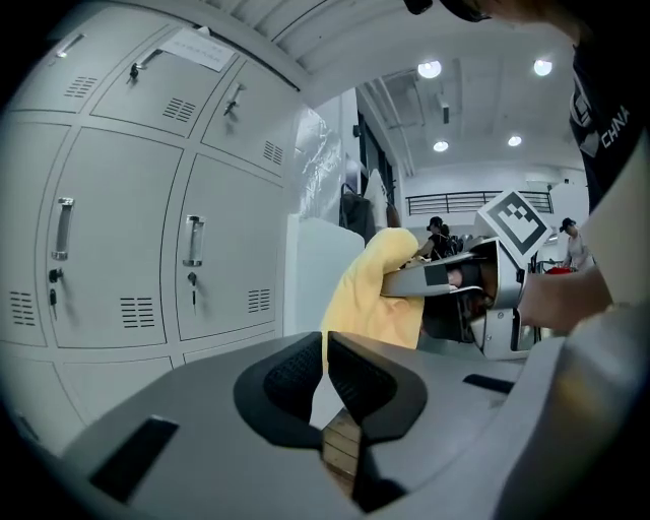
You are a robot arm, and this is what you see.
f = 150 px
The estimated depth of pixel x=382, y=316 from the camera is 16.6 cm.
